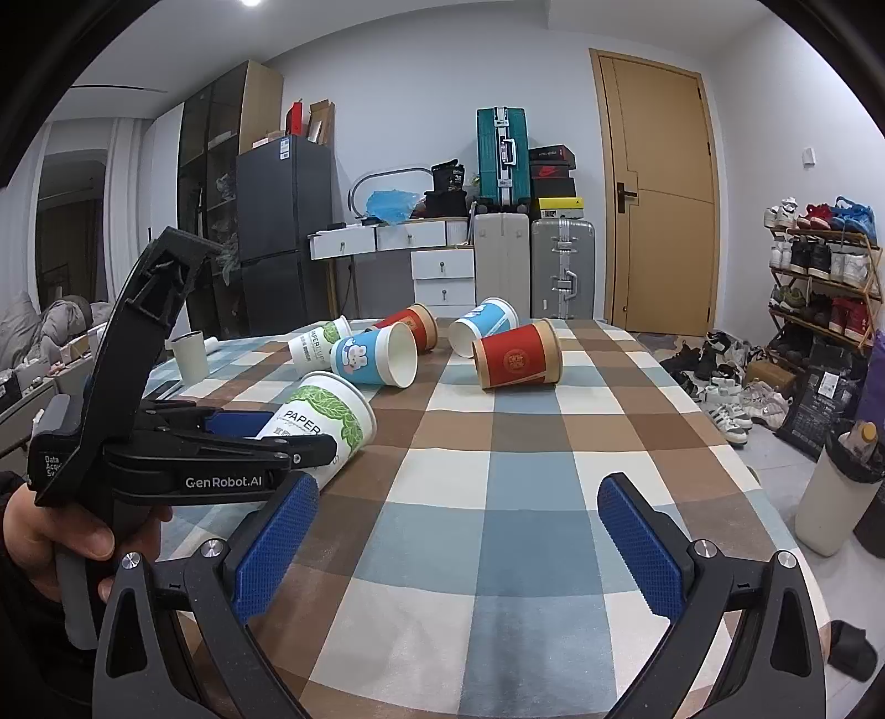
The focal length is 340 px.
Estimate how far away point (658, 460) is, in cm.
24.8
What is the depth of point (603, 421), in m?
0.314
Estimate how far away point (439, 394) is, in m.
0.386
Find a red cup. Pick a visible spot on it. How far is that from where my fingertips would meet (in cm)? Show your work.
Where the fingertips would meet: at (460, 475), depth ≈ 12.9 cm
Red cup: at (524, 355), depth ≈ 36.0 cm
Forward = object depth − fingertip depth = 36.0 − 12.9 = 23.1 cm
Right of the fingertips ≈ 7.0 cm
Down from the fingertips ≈ -6.5 cm
Straight-line distance = √(forward² + right² + down²) = √(23.1² + 7.0² + (-6.5)²) = 25.0 cm
